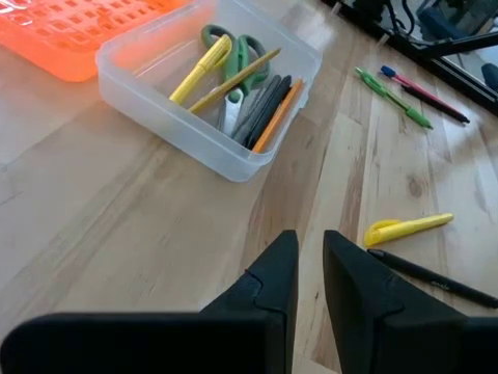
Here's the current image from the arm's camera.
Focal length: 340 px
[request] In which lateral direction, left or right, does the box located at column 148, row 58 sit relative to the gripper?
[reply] left
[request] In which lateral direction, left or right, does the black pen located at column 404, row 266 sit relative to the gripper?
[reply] right
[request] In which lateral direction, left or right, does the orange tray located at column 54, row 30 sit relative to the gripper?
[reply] left
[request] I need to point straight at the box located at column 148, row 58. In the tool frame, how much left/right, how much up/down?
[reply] 0.121m to the left / 0.063m up
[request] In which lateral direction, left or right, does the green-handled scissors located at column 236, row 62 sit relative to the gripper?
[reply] left
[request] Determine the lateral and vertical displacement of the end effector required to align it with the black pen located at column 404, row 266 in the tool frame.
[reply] 0.088m to the right / 0.096m down
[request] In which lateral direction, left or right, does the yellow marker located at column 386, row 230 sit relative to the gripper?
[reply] right
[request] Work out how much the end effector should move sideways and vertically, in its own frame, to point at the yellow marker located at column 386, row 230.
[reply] 0.076m to the right / 0.073m down
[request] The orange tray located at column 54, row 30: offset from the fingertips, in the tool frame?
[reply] 0.185m to the left / 0.083m up / 0.181m forward
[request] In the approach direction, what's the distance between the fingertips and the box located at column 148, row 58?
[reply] 0.196m
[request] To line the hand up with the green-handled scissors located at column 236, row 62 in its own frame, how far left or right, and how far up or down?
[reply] 0.057m to the left / 0.060m up
